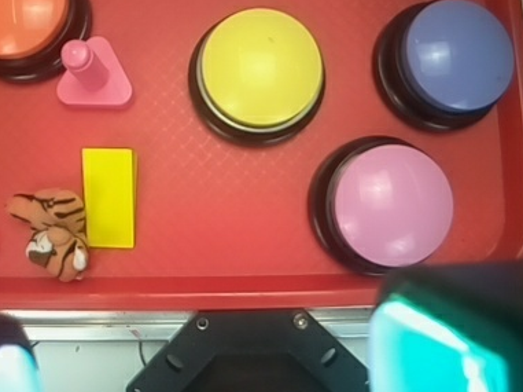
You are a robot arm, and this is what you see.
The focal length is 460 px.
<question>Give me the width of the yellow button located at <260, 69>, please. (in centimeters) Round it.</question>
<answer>7</answer>
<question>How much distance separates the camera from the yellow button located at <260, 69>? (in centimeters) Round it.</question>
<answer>26</answer>
